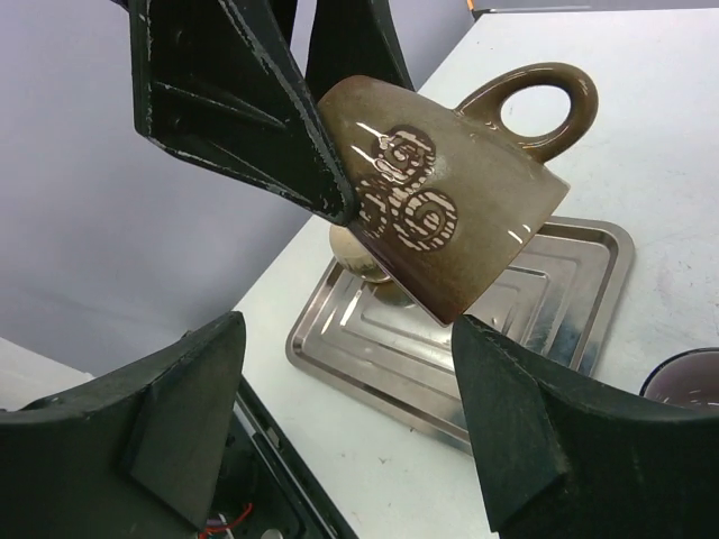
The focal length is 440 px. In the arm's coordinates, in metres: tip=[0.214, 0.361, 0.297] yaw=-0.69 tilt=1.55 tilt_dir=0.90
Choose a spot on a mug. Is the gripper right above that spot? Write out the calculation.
Mug: at (457, 190)
Going straight down, the gripper lands at: (550, 492)
Gap right in the image ~ 0.048 m, after correcting for the viewing angle (in raw pixels, the point is left of the landing spot)
Gap up in the image ~ 0.027 m
Image right, in the arm's axes = (cos(yaw), sin(yaw)) = (cos(-0.69), sin(-0.69)) = (0.771, -0.637)
Image up, in the arm's axes = (-sin(yaw), cos(yaw)) = (0.637, 0.771)
Move = gap right * image right + gap up * image up = 0.048 * (0.771, -0.637) + 0.027 * (0.637, 0.771) = (0.054, -0.010) m
Goal = tip + move = (0.214, 0.361) + (0.054, -0.010) = (0.268, 0.351) m
Length of the move = sqrt(0.054**2 + (-0.010)**2) = 0.055 m
Lined up (within 0.02 m)? 0.055 >= 0.02, so no
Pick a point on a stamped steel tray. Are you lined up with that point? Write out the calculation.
Stamped steel tray: at (361, 336)
Going straight down, the gripper lands at: (550, 492)
Gap right in the image ~ -0.168 m
Gap up in the image ~ 0.188 m
Image right, in the arm's axes = (cos(yaw), sin(yaw)) = (cos(-0.69), sin(-0.69)) = (0.771, -0.637)
Image up, in the arm's axes = (-sin(yaw), cos(yaw)) = (0.637, 0.771)
Move = gap right * image right + gap up * image up = -0.168 * (0.771, -0.637) + 0.188 * (0.637, 0.771) = (-0.010, 0.252) m
Goal = tip + move = (0.214, 0.361) + (-0.010, 0.252) = (0.204, 0.613) m
Length of the move = sqrt((-0.010)**2 + 0.252**2) = 0.252 m
Lined up (within 0.02 m)? 0.252 >= 0.02, so no
